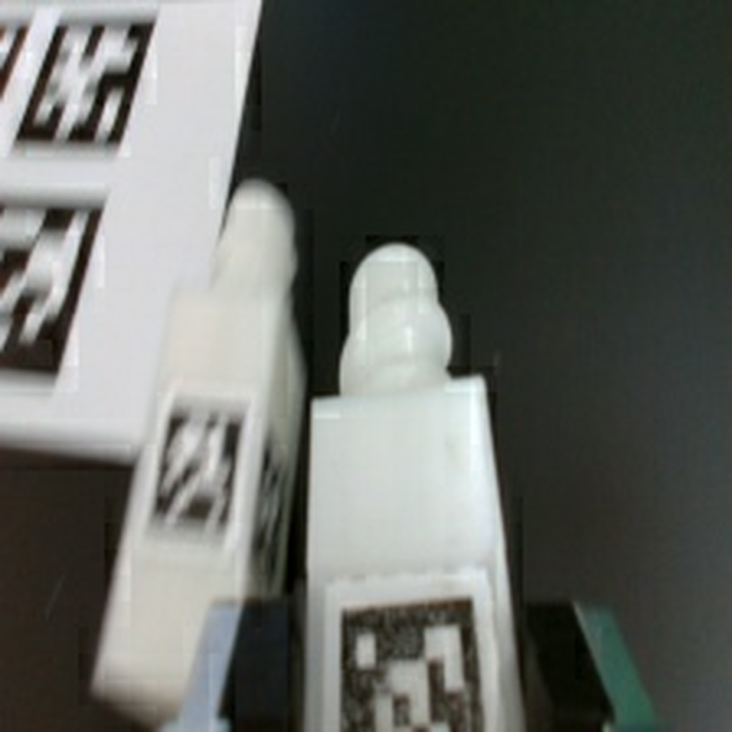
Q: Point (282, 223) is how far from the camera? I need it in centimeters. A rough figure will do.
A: 15
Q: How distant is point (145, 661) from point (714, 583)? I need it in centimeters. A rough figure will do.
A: 14
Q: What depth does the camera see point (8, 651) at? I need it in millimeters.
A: 140
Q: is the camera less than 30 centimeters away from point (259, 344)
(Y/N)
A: Y
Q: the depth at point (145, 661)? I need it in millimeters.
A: 105
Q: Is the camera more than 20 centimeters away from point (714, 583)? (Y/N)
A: N
